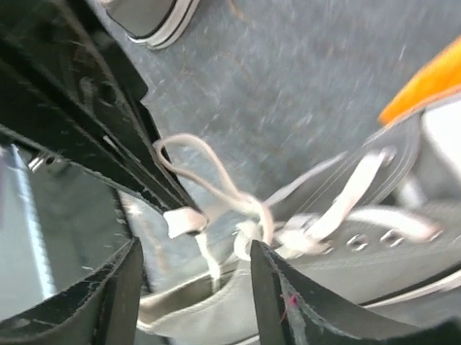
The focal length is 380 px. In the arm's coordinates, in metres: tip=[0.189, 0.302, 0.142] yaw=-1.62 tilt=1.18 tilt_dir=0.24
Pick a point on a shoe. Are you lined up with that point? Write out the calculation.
Shoe: at (155, 6)
Where the gripper would land if it went straight down: (310, 265)
Gap right in the image ≈ -0.102 m
Gap up in the image ≈ 0.221 m
Image right, in the arm's axes = (cos(yaw), sin(yaw)) = (cos(-1.62), sin(-1.62)) = (-0.049, -0.999)
Image up, in the arm's axes = (-sin(yaw), cos(yaw)) = (0.999, -0.049)
Move = gap right × image right + gap up × image up = -0.102 × (-0.049, -0.999) + 0.221 × (0.999, -0.049) = (0.226, 0.091) m
Target = tip + move = (0.189, 0.302) + (0.226, 0.091) = (0.415, 0.393) m
Distance to move = √(0.226² + 0.091²) = 0.244 m
Lined up (within 0.02 m)? 0.244 ≥ 0.02, so no
